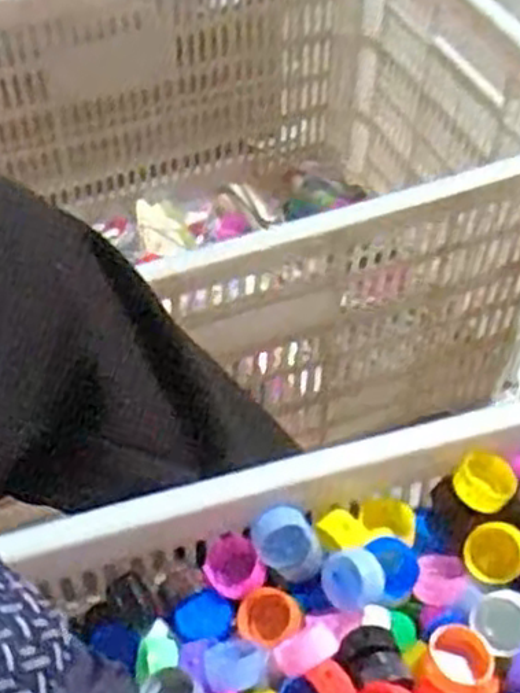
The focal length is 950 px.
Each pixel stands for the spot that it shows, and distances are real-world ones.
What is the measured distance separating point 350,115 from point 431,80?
142 millimetres

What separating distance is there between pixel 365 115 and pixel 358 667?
0.721 metres

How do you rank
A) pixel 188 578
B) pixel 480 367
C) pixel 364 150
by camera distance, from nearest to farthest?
pixel 188 578 < pixel 480 367 < pixel 364 150

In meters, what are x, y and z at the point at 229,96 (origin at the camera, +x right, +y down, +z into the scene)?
(-0.034, -0.275, 1.063)

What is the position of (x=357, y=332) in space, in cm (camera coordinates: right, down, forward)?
(7.9, -1.1, 79.1)

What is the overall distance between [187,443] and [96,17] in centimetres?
53.0

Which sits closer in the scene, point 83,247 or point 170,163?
point 83,247

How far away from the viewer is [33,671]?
315mm

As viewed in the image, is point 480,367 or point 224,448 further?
point 480,367

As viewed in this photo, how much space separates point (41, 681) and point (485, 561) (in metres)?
0.302

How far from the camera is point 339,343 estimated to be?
79.4 centimetres

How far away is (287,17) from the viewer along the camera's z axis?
1.010 m

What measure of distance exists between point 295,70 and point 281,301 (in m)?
0.432

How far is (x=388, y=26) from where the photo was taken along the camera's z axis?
3.226 ft

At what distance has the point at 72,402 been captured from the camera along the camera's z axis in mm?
553

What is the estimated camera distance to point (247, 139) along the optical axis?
44.75 inches

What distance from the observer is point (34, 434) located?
1.823 feet

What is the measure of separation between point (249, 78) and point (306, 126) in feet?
0.317

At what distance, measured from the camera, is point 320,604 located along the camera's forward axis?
535 millimetres

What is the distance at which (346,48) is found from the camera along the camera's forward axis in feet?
3.379

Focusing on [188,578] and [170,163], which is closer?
[188,578]

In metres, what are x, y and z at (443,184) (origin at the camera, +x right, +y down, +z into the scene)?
(0.128, -0.113, 0.681)

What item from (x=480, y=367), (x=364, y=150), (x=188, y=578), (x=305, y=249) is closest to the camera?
(x=188, y=578)
